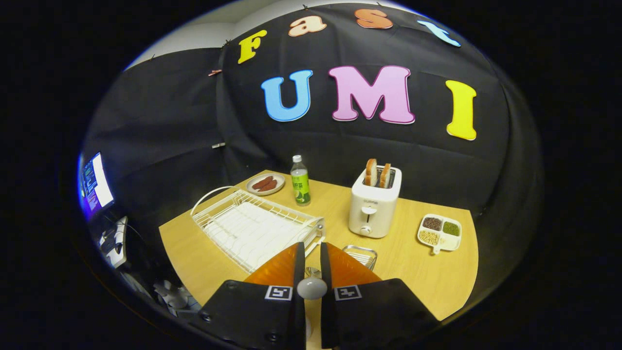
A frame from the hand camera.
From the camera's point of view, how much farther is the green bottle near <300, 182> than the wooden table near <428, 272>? 31.7cm
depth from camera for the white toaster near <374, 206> 35.0cm
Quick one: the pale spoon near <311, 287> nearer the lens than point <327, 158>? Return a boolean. True
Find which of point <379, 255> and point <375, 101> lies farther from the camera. Point <375, 101>
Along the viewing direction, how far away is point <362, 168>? 68.8cm
